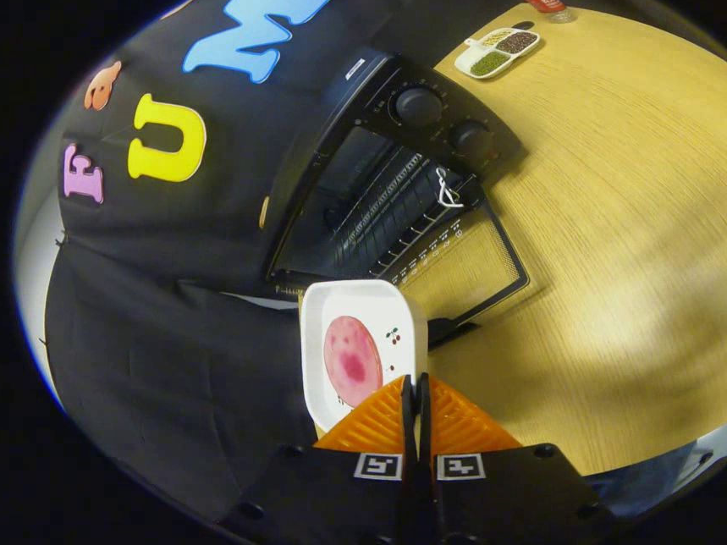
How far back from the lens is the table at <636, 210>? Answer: I'd estimate 137 millimeters.
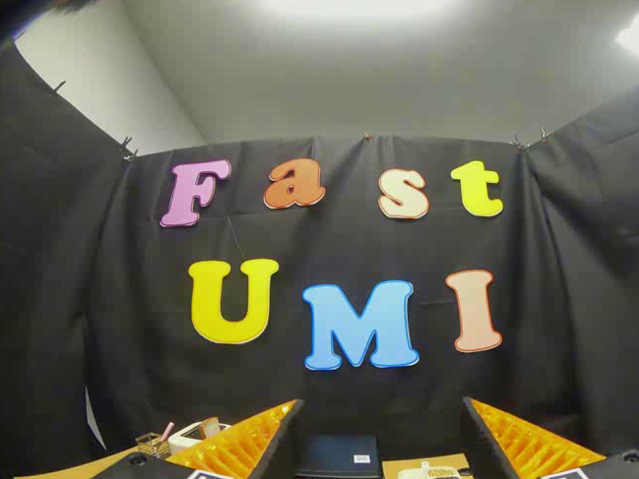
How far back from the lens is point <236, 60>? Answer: I'd estimate 2262 millimeters.
